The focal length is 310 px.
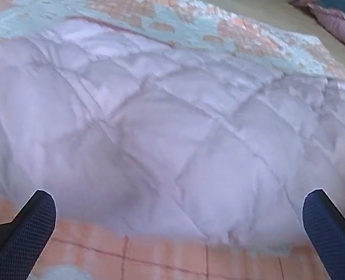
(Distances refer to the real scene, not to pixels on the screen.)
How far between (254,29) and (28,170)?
752 millimetres

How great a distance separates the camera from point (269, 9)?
3.693ft

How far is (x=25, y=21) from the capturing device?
0.526 metres

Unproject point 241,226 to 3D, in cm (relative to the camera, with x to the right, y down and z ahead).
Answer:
(5.2, 6.8, 22.5)

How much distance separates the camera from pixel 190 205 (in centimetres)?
21.0

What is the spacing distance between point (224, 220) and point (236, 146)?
5.7 cm

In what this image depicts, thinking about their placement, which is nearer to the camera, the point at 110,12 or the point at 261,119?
the point at 261,119

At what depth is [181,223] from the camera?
0.700ft

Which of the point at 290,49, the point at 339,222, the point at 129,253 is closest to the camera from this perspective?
the point at 339,222

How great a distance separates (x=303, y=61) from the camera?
71.2 cm

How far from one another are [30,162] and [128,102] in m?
0.096

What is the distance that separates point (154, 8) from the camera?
0.736m

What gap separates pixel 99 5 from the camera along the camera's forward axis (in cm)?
68.1

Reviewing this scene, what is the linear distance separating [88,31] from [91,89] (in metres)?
0.150

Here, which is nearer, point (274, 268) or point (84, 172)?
point (84, 172)

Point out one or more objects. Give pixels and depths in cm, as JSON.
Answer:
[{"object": "pink quilted blanket", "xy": [178, 123], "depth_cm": 23.2}]

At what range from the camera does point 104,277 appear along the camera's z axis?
0.229 metres

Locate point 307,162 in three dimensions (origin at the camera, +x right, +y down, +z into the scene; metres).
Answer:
(0.118, 0.022, 0.248)
